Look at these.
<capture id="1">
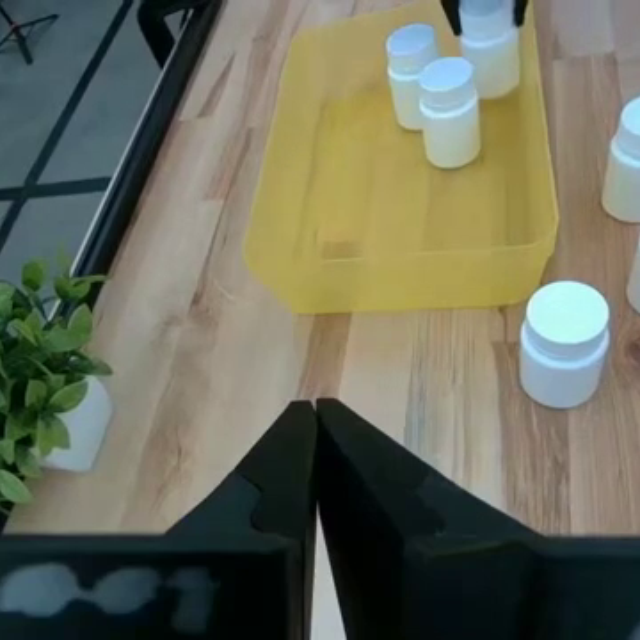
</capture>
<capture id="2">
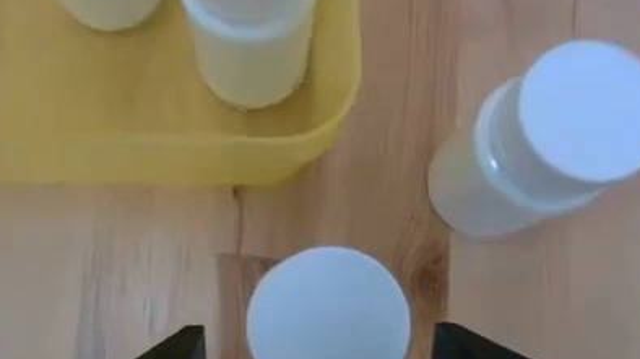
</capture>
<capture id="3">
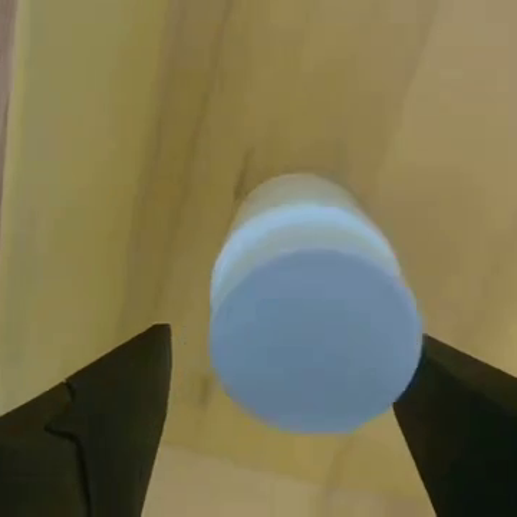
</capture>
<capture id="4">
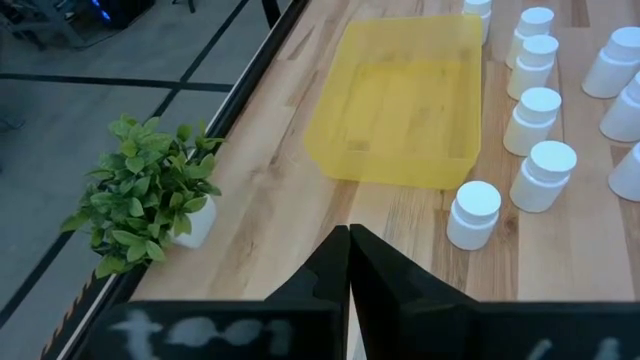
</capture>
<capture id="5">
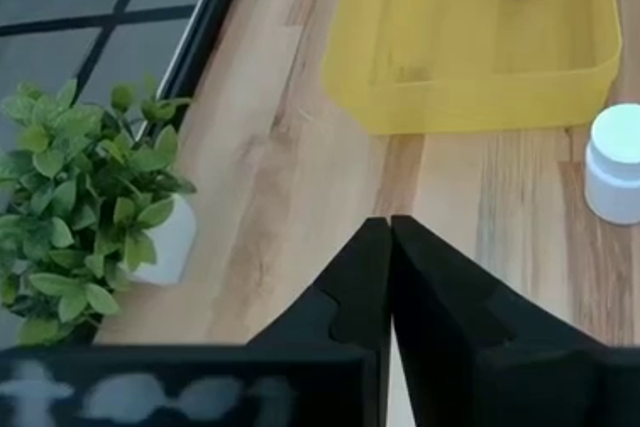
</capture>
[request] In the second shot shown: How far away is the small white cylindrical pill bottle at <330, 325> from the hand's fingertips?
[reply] Looks like 0.8cm.
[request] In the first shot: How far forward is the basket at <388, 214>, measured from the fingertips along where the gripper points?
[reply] Around 33.9cm to go.
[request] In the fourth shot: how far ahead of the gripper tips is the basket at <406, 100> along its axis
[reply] The basket at <406, 100>: 37.8cm.
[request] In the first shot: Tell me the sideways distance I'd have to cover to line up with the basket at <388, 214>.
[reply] It's 7.9cm to the right.
